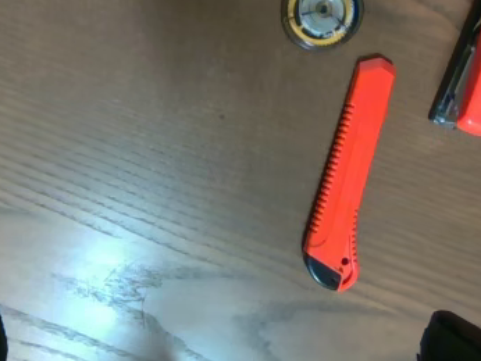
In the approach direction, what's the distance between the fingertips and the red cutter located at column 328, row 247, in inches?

About 6.4 inches

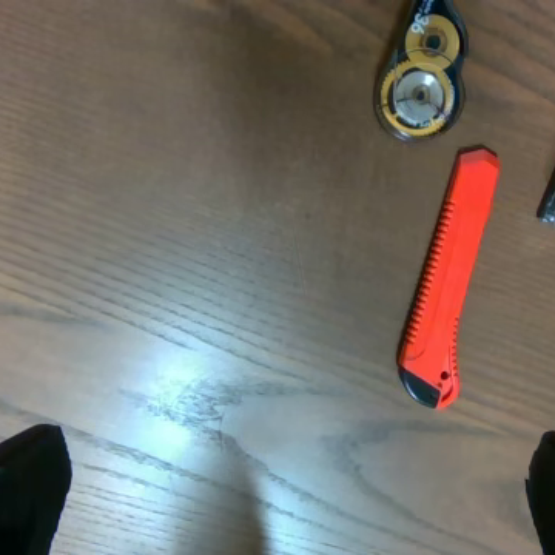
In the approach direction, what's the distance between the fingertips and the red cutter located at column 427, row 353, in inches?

About 6.5 inches

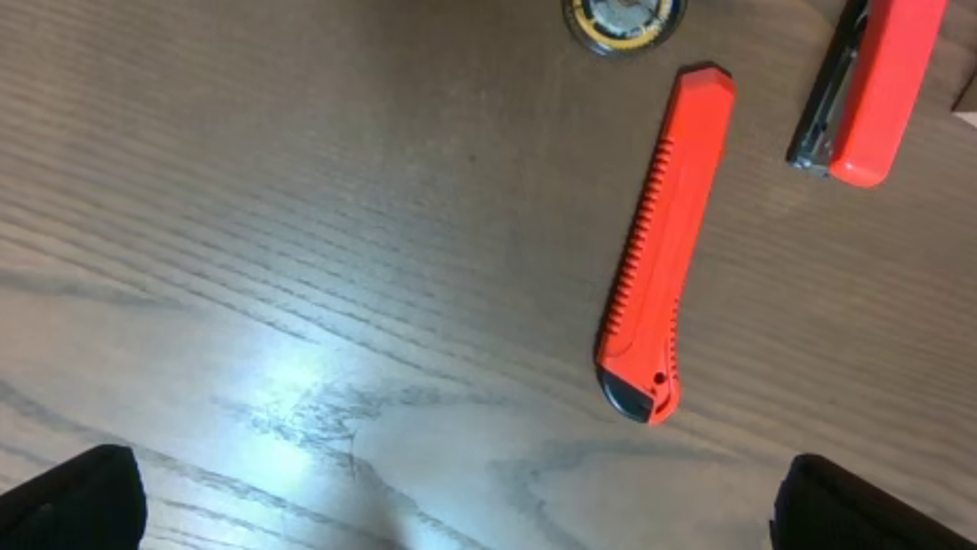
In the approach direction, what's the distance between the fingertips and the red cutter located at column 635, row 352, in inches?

About 6.5 inches

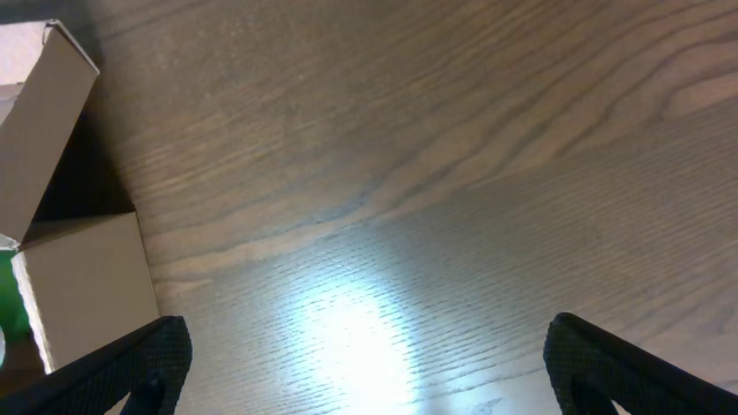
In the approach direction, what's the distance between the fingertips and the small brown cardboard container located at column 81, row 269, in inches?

About 5.0 inches

